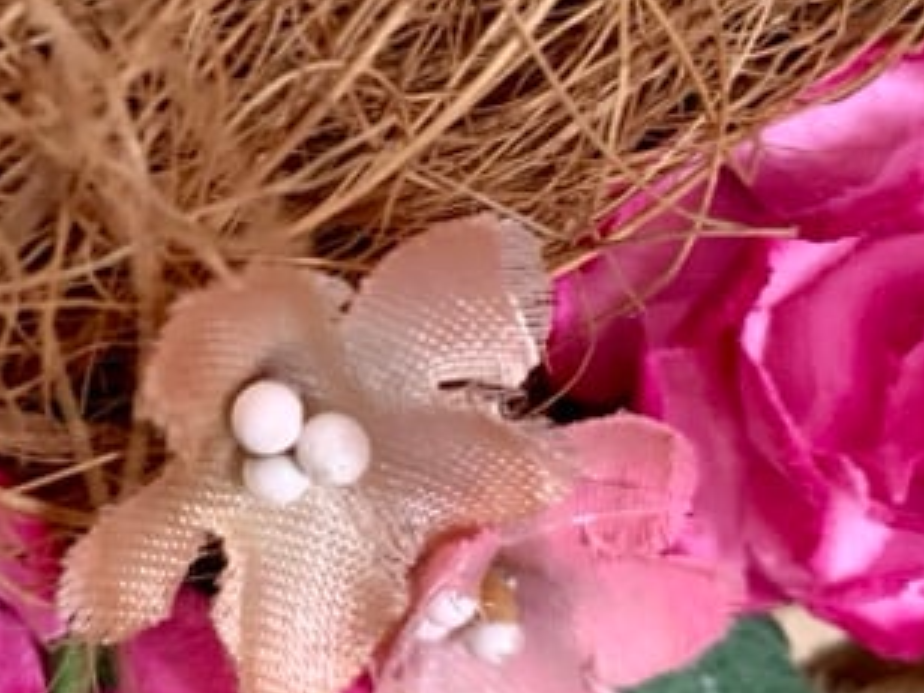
(1) need distance the surface at (487, 73) to the surface at (262, 604)
Measure in inches. No need to be exact. Tell me briefly.
Solution: About 1 inch.
(2) Tell me how far into the scene the surface at (487, 73) sits, measured from the camera. Measure in inches. No need to be exact. Answer in a sentence.
Solution: I'd estimate 5 inches.
(3) Tell me the distance between the camera and the beige fabric flower at (325, 457). Measure in inches. No need to be exact. Tell me briefly.
Solution: 5 inches or so.
(4) From where this photo was taken, how far away is the surface at (484, 253)? Measure in inches. No need to be exact. Answer in a sentence.
Solution: The surface at (484, 253) sits about 5 inches away.
(5) Range to the surface at (274, 481)? Measure in inches. No need to be exact. Answer in a sentence.
Solution: The depth is 5 inches.
(6) Tell me how far into the scene the surface at (262, 604) sits, measured from the camera. Measure in inches. No need to be exact. Answer in a sentence.
Solution: That's 5 inches.
